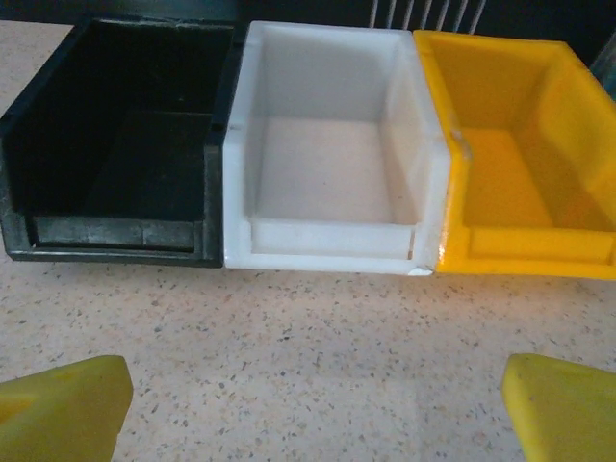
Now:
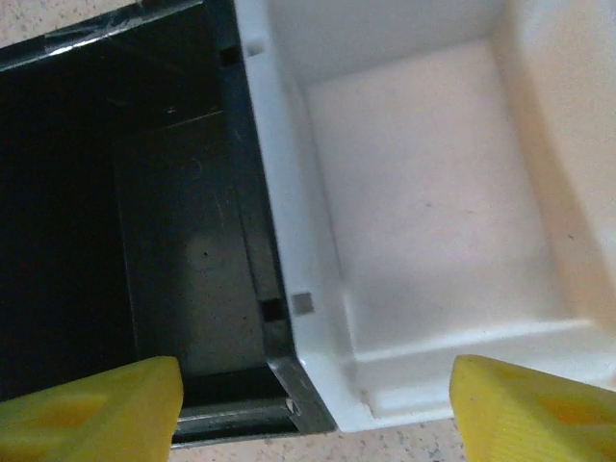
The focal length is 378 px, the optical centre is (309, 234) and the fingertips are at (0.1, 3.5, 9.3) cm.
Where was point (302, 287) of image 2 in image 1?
[239, 121]
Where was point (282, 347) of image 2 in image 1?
[216, 141]
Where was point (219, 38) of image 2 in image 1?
[235, 38]
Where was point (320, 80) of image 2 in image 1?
[278, 115]
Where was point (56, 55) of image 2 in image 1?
[143, 25]
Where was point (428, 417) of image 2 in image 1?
[295, 265]
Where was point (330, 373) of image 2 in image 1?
[237, 167]
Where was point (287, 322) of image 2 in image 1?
[223, 132]
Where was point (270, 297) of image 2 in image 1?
[218, 122]
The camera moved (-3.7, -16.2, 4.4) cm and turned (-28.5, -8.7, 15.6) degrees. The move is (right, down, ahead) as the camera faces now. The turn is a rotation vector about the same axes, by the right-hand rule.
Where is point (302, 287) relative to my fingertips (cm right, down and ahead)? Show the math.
Match in image 1: (239, 121)
Lens distortion: small
Corrected for the turn = (239, 121) rotated by (28.5, 8.7, -15.6) degrees = (218, -109)
Shift in y = -109 - 287 = -396 px
Pixels from centre = -109 - 234 = -343 px
Depth = (focal length * move down - pixels from centre * move ahead) / shift = (378 * (-16.2) - (-343) * 4.4) / (-396) = (-6123.6 - (-1509.2)) / (-396) = -4614.4 / (-396) = 11.7 cm
Right of the camera = (x - centre x) * depth / focal length = (302 - 309) * 11.7 / 378 = -0.2 cm
Down from the camera = (y - centre y) * depth / focal length = (287 - 234) * 11.7 / 378 = 1.6 cm
Offset = (right, down, depth) - fingertips = (-0.2, 1.6, 11.7) - (0.1, 3.5, 9.3) = (-0.3, -1.9, 2.4) cm
Would closing now pinch that exact spot? no
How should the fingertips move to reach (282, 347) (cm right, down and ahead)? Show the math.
Match in image 1: (216, 141)
Lens distortion: small
Corrected for the turn = (216, 141) rotated by (28.5, 8.7, -15.6) degrees = (202, -66)
Shift in y = -66 - 347 = -413 px
Pixels from centre = -66 - 234 = -300 px
Depth = (focal length * move down - pixels from centre * move ahead) / shift = (378 * (-16.2) - (-300) * 4.4) / (-413) = (-6123.6 - (-1320)) / (-413) = -4803.6 / (-413) = 11.6 cm
Right of the camera = (x - centre x) * depth / focal length = (282 - 309) * 11.6 / 378 = -0.8 cm
Down from the camera = (y - centre y) * depth / focal length = (347 - 234) * 11.6 / 378 = 3.5 cm
Offset = (right, down, depth) - fingertips = (-0.8, 3.5, 11.6) - (0.1, 3.5, 9.3) = (-0.9, 0.0, 2.3) cm
Would closing now pinch that exact spot? no
